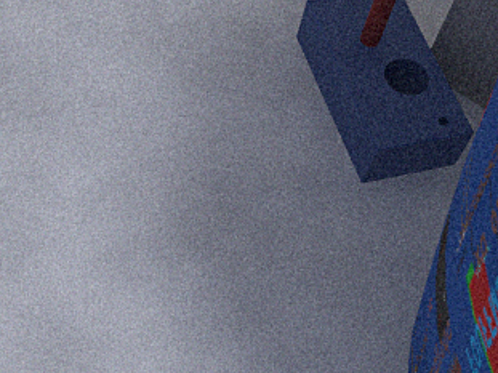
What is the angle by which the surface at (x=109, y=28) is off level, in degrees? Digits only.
0
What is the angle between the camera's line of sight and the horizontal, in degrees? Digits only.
55
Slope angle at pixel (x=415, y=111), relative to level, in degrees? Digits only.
0
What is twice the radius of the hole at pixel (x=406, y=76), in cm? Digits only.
1.9
